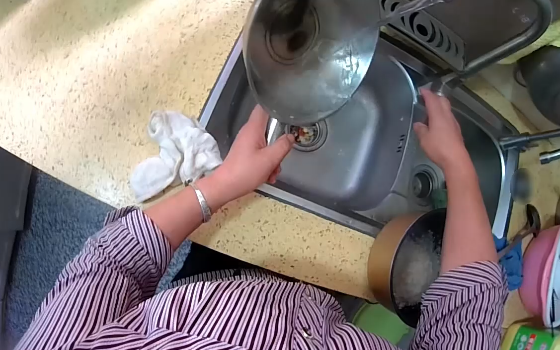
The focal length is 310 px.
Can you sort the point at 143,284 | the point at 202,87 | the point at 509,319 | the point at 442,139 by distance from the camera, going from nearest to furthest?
the point at 143,284 < the point at 442,139 < the point at 202,87 < the point at 509,319

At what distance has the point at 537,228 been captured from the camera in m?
0.56

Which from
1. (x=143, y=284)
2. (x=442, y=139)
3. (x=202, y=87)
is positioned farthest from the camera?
(x=202, y=87)

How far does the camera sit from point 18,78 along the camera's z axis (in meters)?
0.41

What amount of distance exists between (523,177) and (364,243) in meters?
0.53

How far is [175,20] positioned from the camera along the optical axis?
0.49 metres

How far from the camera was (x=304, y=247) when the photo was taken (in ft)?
1.64

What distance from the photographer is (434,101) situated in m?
0.44

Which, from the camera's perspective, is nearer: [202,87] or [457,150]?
[457,150]

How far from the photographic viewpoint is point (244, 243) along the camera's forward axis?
1.568ft

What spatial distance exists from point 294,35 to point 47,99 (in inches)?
17.69

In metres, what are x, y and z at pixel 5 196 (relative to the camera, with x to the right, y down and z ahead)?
(-1.036, 0.086, 0.808)

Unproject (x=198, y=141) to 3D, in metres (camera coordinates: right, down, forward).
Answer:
(-0.124, -0.051, 0.455)

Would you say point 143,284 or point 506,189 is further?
point 506,189

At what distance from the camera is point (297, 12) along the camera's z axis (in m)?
0.40

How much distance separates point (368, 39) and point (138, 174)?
0.42m

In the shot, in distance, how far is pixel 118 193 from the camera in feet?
1.46

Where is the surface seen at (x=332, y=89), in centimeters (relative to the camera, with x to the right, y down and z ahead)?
(8.4, -13.5, 46.9)

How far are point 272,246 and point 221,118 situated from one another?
22.8cm

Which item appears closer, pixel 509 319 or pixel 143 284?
pixel 143 284

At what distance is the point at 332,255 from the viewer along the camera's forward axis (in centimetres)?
50.9

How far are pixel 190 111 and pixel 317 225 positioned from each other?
0.28 metres

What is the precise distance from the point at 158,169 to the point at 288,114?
210 mm
